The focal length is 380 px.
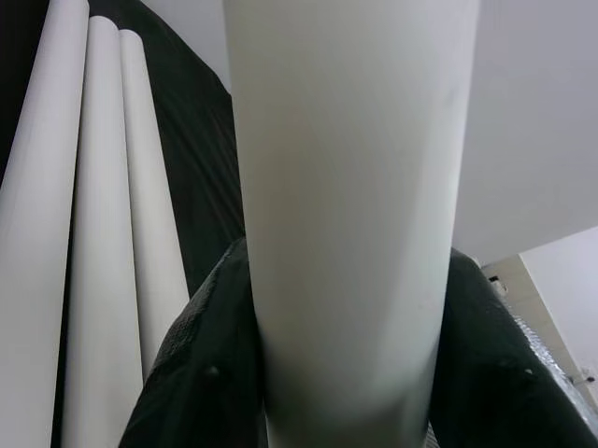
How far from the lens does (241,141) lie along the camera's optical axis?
5.8 centimetres

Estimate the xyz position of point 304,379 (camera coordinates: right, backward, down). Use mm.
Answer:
(0, -60, 25)

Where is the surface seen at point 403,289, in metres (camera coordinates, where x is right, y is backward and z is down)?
(0.015, -0.054, 0.010)

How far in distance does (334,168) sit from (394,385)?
0.114ft

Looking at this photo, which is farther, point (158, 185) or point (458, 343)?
point (158, 185)

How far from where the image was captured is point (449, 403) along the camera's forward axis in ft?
0.196

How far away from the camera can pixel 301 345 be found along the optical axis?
5.8 centimetres

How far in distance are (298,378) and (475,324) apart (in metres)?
0.028

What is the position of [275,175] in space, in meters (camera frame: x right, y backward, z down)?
(-0.004, -0.054, -0.007)

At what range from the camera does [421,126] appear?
5.2 centimetres

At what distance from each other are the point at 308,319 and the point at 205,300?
0.018 metres

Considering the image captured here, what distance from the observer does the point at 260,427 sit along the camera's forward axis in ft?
0.209

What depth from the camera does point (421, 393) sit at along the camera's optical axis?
0.204 ft

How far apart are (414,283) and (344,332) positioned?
1.2 centimetres

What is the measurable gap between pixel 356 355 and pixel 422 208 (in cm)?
2.3

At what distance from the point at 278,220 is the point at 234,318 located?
17 mm

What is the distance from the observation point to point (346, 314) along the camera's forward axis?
54 mm

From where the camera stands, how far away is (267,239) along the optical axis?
0.057 m

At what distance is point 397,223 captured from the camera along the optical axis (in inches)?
2.07

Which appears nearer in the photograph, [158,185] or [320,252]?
[320,252]
